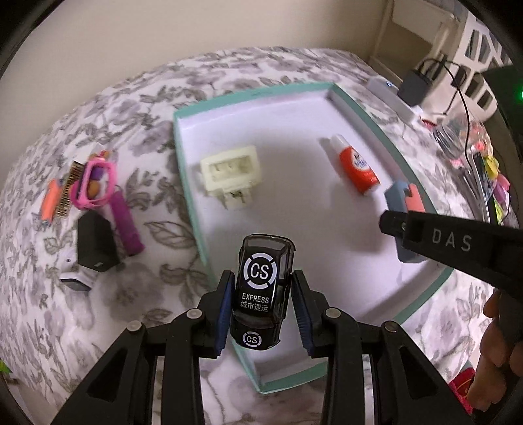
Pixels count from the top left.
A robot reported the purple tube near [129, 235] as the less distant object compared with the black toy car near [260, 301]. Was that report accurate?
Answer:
no
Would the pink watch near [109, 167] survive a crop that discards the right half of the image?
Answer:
yes
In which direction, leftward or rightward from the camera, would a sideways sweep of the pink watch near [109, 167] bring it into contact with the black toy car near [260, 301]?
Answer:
rightward
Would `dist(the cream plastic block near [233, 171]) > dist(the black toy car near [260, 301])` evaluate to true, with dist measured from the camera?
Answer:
yes
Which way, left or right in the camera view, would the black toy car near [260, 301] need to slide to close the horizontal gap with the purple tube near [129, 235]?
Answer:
left
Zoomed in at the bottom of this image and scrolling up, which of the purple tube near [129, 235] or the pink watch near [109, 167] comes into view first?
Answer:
the purple tube
